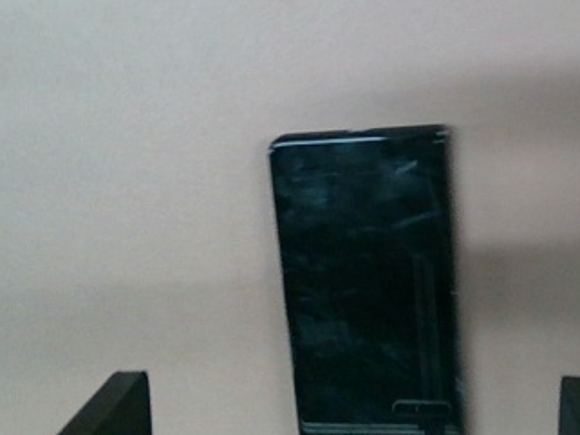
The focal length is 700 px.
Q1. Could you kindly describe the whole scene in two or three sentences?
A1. A dark, shiny object resembling a smartphone lies on a plain, pale beige-grey surface, with smudges and reflections on its face. Soft shadows fall across the surface, and dark gripper tips show at the lower left and lower right edges.

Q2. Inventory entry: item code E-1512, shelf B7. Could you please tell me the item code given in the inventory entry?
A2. The item code is E-1512.

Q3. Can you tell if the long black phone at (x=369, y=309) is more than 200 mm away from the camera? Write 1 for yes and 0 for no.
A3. 1

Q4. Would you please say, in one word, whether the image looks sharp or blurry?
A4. Blurry

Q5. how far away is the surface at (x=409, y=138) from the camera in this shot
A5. 266 mm

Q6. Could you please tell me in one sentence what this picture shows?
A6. The picture shows a black, glossy, rectangular object that looks like a smartphone lying on a plain, pale surface.

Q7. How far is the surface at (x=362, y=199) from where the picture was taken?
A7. 277 mm

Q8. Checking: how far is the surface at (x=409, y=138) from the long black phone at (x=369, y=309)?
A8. 73 mm

